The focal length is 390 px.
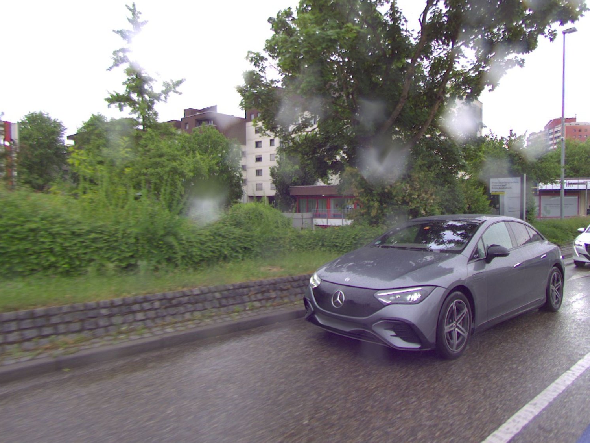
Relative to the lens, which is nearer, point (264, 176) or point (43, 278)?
point (43, 278)

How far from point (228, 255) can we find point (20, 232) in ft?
11.6

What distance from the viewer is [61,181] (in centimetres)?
810

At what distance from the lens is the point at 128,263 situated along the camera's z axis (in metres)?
6.54

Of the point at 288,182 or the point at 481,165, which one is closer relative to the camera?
the point at 481,165

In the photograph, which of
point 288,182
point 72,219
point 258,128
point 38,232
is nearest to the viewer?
point 38,232

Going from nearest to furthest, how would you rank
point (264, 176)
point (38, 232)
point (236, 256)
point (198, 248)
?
point (38, 232), point (198, 248), point (236, 256), point (264, 176)

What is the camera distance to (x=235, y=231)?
28.4 feet

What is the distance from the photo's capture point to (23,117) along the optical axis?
265 ft

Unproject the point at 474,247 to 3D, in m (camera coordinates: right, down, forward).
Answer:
(2.15, 0.30, 4.63)

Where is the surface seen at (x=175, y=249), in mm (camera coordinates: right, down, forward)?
(-2119, 481, 6991)

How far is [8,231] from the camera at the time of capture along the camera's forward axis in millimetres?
5854

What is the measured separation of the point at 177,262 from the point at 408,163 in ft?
24.3

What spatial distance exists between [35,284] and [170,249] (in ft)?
6.87

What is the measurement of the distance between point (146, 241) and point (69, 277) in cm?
126

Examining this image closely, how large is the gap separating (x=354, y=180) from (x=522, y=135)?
10.4 meters

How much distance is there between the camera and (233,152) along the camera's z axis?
49.1 metres

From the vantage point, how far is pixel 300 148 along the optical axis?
46.6 feet

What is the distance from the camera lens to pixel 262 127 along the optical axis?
13.5m

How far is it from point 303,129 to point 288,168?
3558cm

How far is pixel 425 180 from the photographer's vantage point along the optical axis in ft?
36.6

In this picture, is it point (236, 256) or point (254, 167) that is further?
point (254, 167)

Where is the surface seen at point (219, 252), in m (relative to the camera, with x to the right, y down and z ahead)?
(-1.53, 0.60, 7.95)
